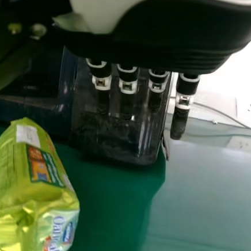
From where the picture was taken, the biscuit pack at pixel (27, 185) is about 10.1 cm away.
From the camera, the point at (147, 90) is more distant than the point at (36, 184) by 11.3 cm.
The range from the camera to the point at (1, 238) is 8.9 cm.
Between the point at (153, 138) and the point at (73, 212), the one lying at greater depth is the point at (153, 138).
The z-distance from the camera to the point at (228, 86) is 71.5 cm.
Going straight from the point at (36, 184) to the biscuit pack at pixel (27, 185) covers 0.5 cm.
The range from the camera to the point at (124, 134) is 23.0 cm.
